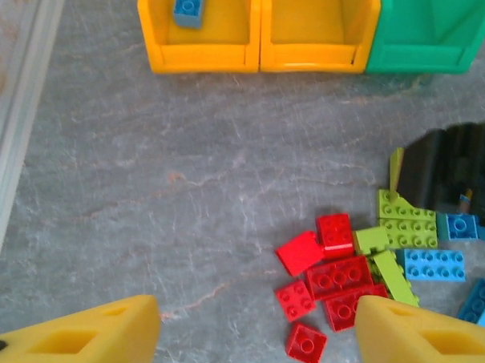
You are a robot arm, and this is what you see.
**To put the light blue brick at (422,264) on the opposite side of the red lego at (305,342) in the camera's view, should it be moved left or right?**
left

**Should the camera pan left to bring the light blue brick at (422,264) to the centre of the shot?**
no

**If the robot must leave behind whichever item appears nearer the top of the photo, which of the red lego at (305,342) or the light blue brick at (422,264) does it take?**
the red lego

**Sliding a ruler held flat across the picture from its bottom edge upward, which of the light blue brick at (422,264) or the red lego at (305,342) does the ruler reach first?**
the red lego

